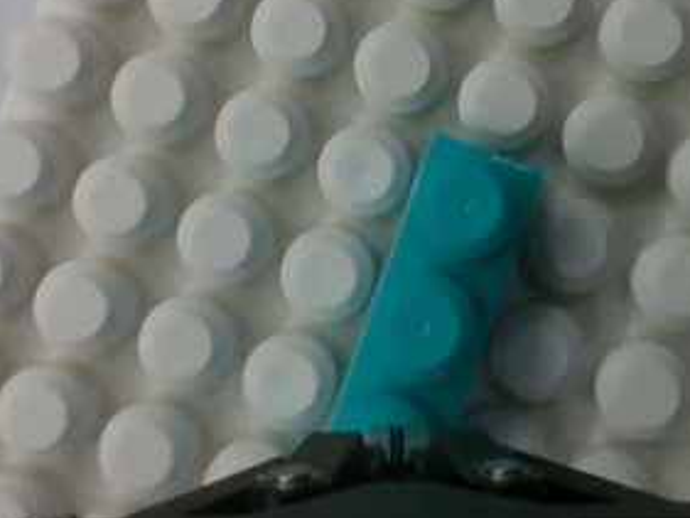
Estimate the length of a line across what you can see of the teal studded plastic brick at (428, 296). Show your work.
Physical size ≈ 3.1 cm
Endpoints: (381, 280), (490, 317)
Size in the image = √((490 - 381)² + (317 - 280)²) = 115 px
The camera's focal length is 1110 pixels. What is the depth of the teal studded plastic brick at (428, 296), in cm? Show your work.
Distance = focal length × physical size / size in the image = 1110 × 3.1 / 115 = 29.9 cm
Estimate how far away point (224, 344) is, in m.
0.32
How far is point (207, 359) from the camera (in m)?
0.32
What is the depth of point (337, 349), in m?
0.32
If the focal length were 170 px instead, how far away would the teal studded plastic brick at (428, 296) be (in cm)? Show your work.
Distance = focal length × physical size / size in the image = 170 × 3.1 / 115 = 4.6 cm
